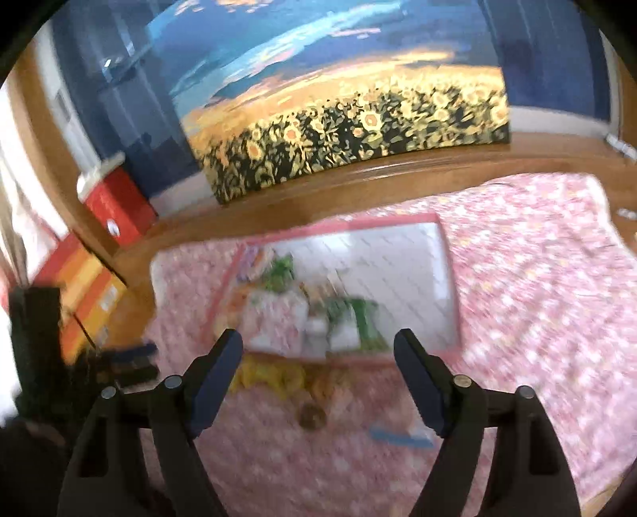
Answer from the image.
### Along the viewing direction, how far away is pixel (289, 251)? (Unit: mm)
351 mm.

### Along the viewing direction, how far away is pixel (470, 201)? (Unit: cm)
27.0 cm.

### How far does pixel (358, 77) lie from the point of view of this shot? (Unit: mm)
245 mm.

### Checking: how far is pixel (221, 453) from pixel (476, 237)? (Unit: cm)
37.6 cm.

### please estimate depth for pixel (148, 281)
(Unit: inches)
20.9 in.

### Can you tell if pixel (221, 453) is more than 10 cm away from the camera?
Yes.

